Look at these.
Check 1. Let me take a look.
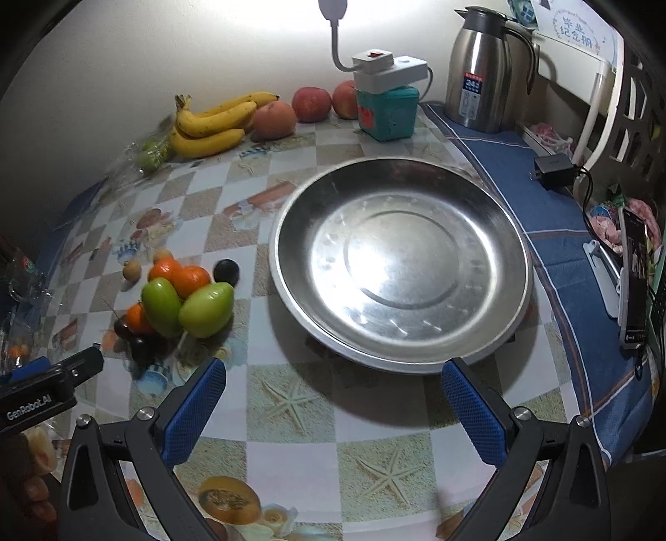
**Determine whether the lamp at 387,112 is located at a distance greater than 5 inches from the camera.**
yes

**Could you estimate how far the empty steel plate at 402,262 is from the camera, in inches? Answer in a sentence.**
Seen from the camera, the empty steel plate at 402,262 lies at a depth of 8.9 inches.

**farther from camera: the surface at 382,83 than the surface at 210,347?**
yes

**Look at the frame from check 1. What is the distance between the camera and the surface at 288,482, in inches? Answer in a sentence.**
The surface at 288,482 appears at a camera distance of 5.5 inches.

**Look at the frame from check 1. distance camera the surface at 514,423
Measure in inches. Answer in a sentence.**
The range from the camera to the surface at 514,423 is 2.3 inches.

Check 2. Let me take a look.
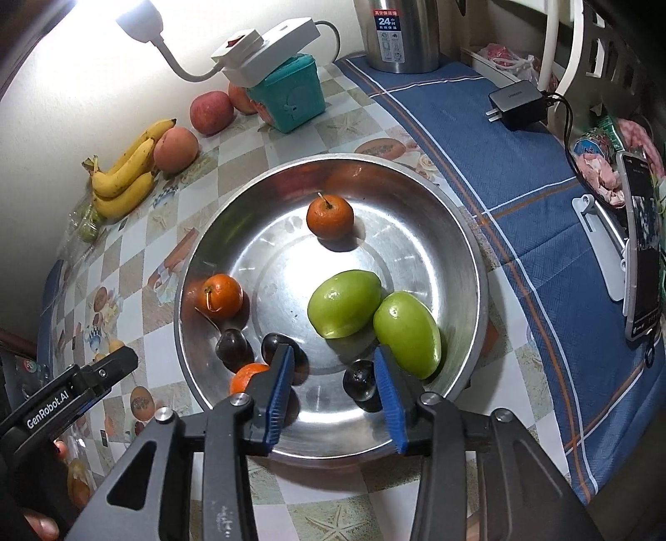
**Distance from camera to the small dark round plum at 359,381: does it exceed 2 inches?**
yes

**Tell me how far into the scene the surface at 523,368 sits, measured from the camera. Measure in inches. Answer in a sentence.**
Along the camera's viewing axis, the surface at 523,368 is 5.5 inches out.

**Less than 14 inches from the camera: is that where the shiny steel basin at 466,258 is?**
yes

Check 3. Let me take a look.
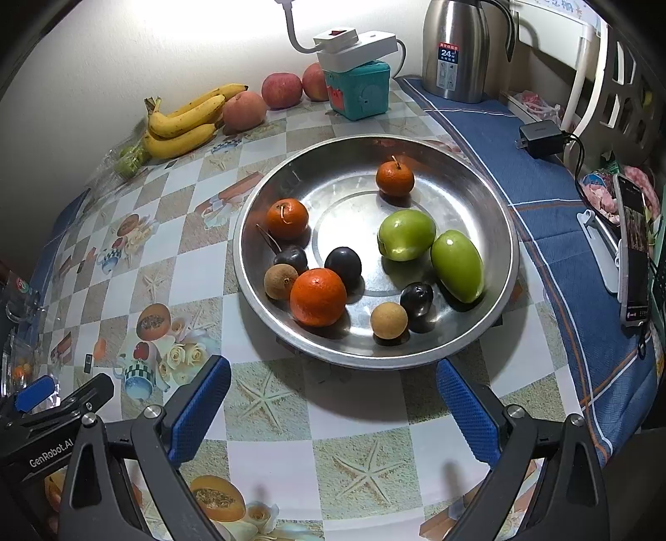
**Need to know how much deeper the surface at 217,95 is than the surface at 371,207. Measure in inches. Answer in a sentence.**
Relative to the camera, the surface at 217,95 is deeper than the surface at 371,207 by 3.6 inches.

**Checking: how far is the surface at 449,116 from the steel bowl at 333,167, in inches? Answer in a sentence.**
From the surface at 449,116 to the steel bowl at 333,167 it is 9.4 inches.

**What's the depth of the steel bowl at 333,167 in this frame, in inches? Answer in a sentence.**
The picture puts the steel bowl at 333,167 at a depth of 9.9 inches.

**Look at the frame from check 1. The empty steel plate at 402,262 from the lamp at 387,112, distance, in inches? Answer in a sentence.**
The direct distance between the empty steel plate at 402,262 and the lamp at 387,112 works out to 9.3 inches.

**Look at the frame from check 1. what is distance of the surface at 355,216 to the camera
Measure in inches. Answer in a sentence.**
The distance from the camera to the surface at 355,216 is 10.2 inches.

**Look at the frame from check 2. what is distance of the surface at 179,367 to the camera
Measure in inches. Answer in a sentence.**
Relative to the camera, the surface at 179,367 sits at a depth of 8.1 inches.

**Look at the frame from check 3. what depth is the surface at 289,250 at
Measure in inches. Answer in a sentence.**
The camera sees the surface at 289,250 at a depth of 7.9 inches.

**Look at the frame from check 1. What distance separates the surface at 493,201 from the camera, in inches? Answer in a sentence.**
The distance between the lens and the surface at 493,201 is 8.5 inches.

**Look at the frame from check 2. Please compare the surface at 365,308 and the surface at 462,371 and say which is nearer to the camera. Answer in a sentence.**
Between the surface at 365,308 and the surface at 462,371, the one that comes first in depth is the surface at 462,371.

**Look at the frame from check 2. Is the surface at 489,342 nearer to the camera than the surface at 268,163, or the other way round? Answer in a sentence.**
Between the surface at 268,163 and the surface at 489,342, the one that comes first in depth is the surface at 489,342.

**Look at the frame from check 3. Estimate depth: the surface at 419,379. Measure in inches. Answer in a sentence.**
The picture puts the surface at 419,379 at a depth of 6.4 inches.

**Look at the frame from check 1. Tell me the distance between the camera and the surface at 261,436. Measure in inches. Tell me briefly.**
The surface at 261,436 sits 6.3 inches from the camera.

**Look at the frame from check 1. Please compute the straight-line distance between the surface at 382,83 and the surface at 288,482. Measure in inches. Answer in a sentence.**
The surface at 288,482 lies at a distance from the surface at 382,83 of about 17.0 inches.

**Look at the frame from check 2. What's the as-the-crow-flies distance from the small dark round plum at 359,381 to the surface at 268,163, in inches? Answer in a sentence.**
distance from the small dark round plum at 359,381 to the surface at 268,163 is roughly 9.6 inches

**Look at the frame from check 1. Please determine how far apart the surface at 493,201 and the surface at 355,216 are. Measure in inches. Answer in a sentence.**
Going straight from the surface at 493,201 to the surface at 355,216 covers 5.9 inches.

